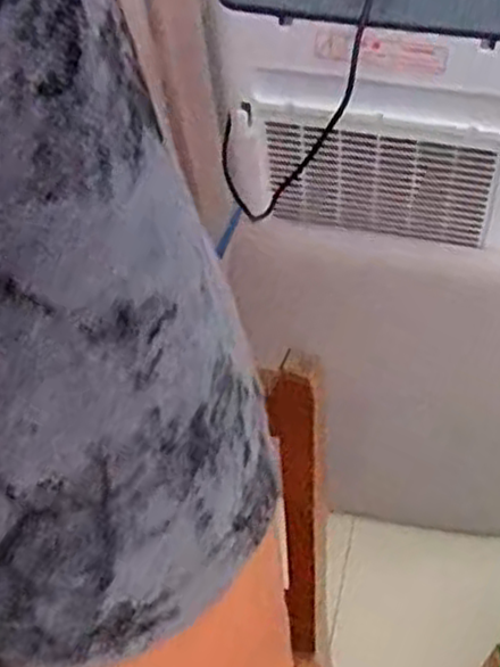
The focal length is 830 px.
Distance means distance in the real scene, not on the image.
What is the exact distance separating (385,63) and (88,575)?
2.494ft

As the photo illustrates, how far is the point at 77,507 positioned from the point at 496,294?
927 millimetres

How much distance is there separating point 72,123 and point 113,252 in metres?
0.028

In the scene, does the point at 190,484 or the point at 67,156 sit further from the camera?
the point at 190,484

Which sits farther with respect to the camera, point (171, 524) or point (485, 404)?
point (485, 404)

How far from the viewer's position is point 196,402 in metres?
0.201

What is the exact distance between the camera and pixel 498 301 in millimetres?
1048

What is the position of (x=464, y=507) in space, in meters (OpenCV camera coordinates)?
(0.330, 0.267, 1.259)

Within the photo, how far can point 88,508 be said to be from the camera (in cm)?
19.1

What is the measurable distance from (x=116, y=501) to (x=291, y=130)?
828 mm

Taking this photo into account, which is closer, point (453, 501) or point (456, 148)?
point (456, 148)

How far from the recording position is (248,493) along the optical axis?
0.234 m

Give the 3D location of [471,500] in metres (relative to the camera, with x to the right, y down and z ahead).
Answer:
(0.338, 0.255, 1.250)

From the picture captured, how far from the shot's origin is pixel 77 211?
0.159 m

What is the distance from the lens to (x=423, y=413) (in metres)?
1.214

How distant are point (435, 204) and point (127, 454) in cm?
86.1

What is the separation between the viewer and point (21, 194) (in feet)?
0.486

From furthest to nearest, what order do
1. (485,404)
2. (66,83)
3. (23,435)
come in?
1. (485,404)
2. (23,435)
3. (66,83)

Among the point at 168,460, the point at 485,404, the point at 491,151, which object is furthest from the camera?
the point at 485,404

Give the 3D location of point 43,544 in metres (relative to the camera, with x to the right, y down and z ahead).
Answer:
(-0.047, 0.048, 0.189)

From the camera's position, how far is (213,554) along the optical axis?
227 millimetres

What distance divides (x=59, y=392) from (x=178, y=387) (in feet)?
0.103

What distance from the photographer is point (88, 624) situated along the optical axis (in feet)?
0.691
